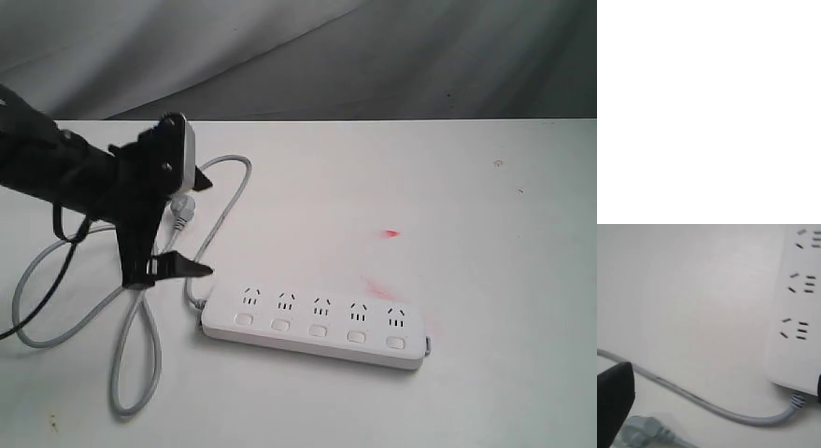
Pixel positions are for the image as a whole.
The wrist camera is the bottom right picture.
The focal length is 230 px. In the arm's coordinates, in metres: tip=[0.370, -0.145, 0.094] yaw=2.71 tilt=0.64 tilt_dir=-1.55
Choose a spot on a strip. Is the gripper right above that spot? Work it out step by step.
Strip: at (819, 308)
Spot straight below the gripper: (764, 381)
Gap right in the picture: about 0.053 m
Gap up in the picture: about 0.063 m
Picture right, in the arm's axes = (cos(yaw), sin(yaw)) = (cos(2.71), sin(2.71)) = (-0.908, 0.418)
Picture up, in the arm's axes = (-sin(yaw), cos(yaw)) = (-0.418, -0.908)
Move = gap right * picture right + gap up * picture up = 0.053 * (-0.908, 0.418) + 0.063 * (-0.418, -0.908) = (-0.074, -0.035) m
New position = tip + move = (0.370, -0.145) + (-0.074, -0.035) = (0.296, -0.180) m
Length of the move = sqrt((-0.074)^2 + (-0.035)^2) = 0.082 m
Lined up (within 0.02 m)? 0.082 >= 0.02, so no
